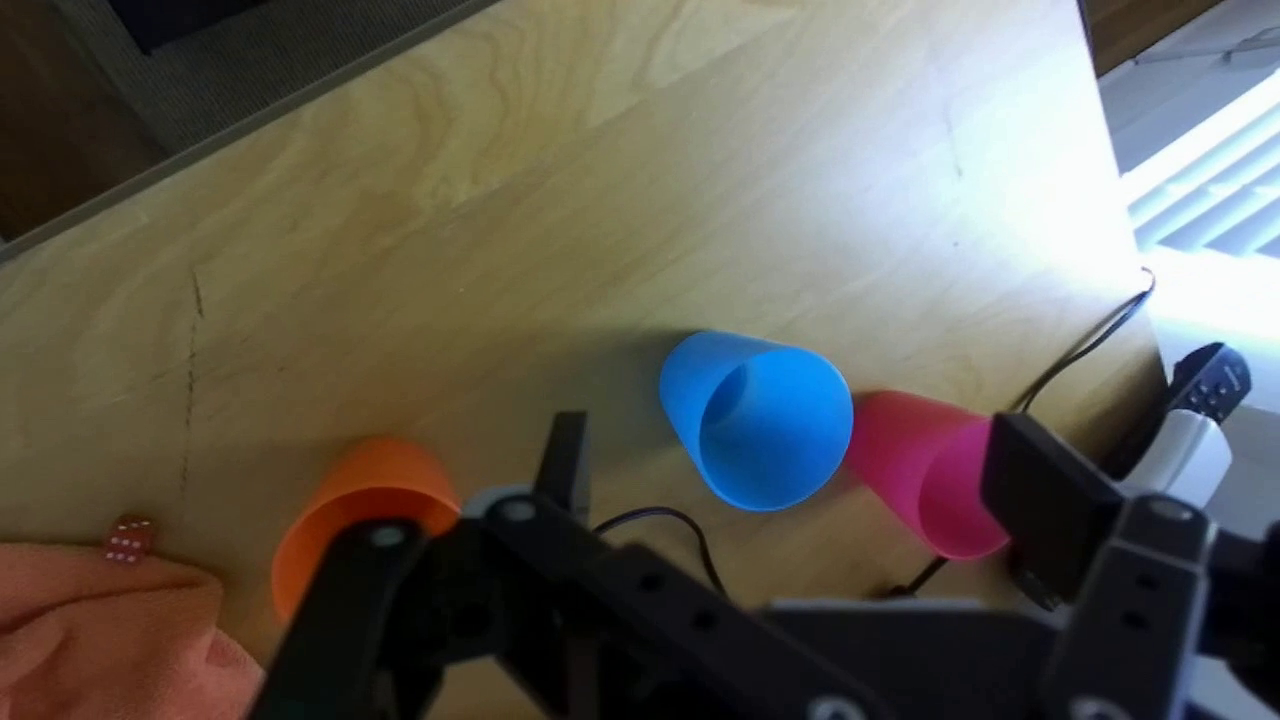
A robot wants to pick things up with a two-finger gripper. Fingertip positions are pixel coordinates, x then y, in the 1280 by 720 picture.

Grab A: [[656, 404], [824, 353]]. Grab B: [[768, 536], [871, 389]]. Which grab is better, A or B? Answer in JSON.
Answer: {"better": "A", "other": "slips"}

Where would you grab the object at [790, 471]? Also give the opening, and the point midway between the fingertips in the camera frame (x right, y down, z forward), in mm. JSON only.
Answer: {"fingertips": [[692, 487], [804, 334]], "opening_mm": 90, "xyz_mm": [49, 23, 349]}

